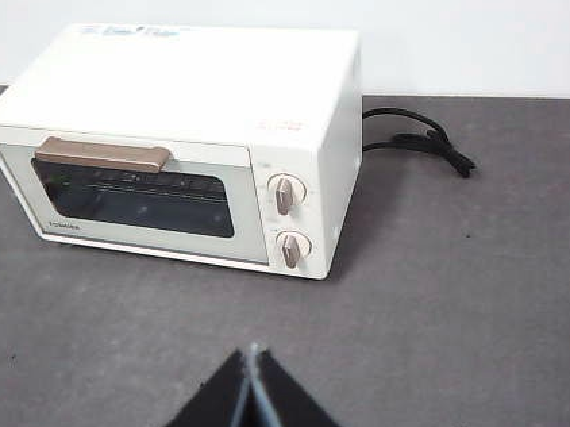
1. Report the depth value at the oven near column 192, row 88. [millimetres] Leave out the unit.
620
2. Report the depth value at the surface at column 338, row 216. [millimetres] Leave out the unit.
671
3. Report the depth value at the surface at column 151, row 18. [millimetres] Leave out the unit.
933
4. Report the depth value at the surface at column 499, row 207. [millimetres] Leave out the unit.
751
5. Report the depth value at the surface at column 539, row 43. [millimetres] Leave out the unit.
850
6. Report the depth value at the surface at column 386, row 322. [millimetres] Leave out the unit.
641
